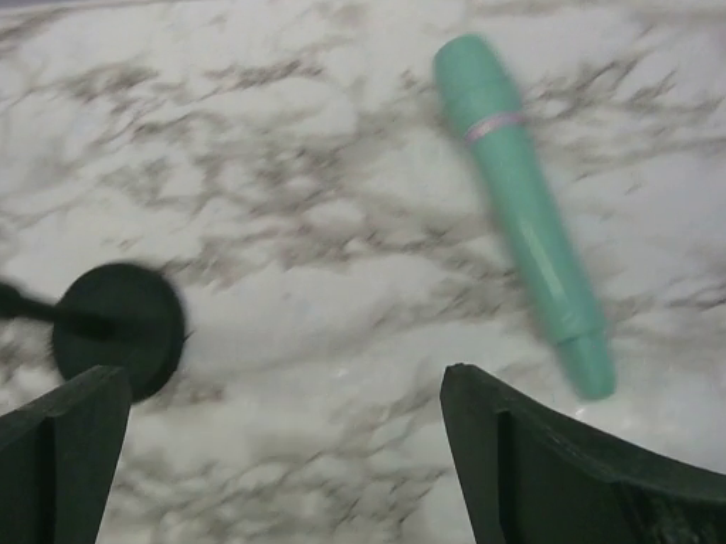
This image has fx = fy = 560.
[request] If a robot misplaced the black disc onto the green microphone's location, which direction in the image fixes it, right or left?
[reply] left
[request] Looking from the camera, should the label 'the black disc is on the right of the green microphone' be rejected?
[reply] yes
